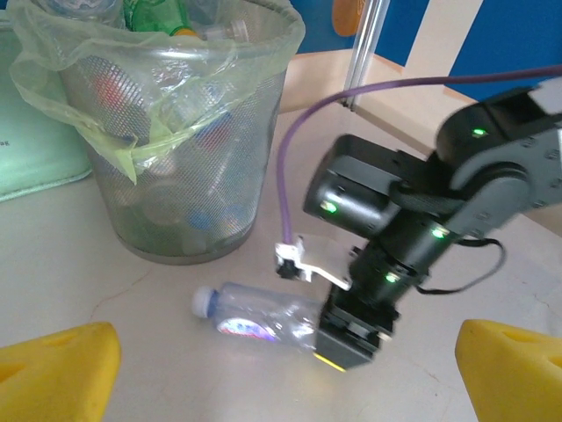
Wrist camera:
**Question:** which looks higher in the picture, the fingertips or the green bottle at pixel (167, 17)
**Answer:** The green bottle at pixel (167, 17) is higher in the picture.

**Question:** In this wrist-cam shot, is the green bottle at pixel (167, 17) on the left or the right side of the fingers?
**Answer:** Left, judging by the image.

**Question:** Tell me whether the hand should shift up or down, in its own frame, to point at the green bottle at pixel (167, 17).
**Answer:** Move up.

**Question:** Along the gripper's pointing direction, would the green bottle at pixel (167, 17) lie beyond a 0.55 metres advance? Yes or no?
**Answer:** no

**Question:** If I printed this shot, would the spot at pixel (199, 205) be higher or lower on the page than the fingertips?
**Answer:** In the shot, the spot at pixel (199, 205) appears higher than the fingertips.

